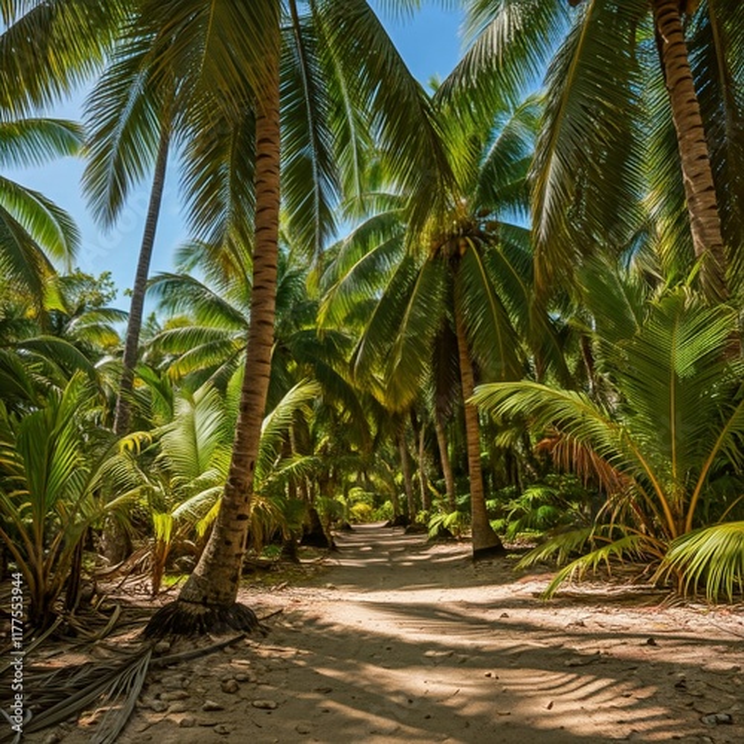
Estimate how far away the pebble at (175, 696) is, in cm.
327.1
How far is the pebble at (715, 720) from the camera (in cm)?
256.4
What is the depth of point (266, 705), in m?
3.17
